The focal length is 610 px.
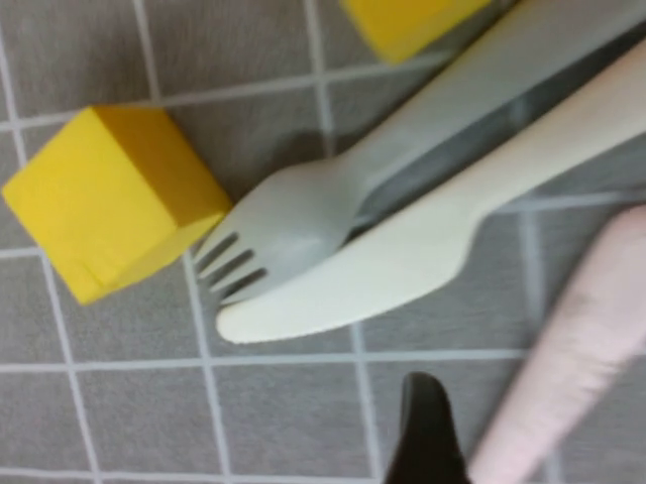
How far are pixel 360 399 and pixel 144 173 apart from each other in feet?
0.286

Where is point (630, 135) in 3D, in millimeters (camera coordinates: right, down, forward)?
(71, -27, 142)

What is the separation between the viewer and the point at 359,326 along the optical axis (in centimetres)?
17.3

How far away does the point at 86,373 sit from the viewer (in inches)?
7.78

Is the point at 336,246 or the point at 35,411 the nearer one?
the point at 336,246

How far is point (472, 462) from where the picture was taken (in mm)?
173

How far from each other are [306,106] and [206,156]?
32mm

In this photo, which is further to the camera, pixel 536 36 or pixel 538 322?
pixel 538 322

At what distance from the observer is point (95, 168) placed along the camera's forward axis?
14.3cm

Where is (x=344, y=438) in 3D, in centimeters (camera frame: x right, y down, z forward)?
(0.7, 5.4, 18.1)

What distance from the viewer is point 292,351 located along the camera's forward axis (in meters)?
0.179

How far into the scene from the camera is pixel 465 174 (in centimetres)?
15.2

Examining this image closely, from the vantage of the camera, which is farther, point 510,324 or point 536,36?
point 510,324

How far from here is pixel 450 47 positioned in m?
0.149

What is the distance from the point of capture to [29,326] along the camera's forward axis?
0.199m

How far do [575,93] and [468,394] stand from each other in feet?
0.270

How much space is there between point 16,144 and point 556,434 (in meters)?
0.175

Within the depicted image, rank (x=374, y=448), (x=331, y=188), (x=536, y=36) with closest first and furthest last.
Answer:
(x=536, y=36)
(x=331, y=188)
(x=374, y=448)

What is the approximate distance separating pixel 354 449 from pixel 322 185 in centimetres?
8.0

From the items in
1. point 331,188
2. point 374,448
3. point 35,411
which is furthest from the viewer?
point 35,411

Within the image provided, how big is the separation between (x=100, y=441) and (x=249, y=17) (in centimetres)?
14.1

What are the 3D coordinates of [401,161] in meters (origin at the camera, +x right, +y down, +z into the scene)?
(0.020, -0.023, 0.153)

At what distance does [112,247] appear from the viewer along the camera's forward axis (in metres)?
0.148
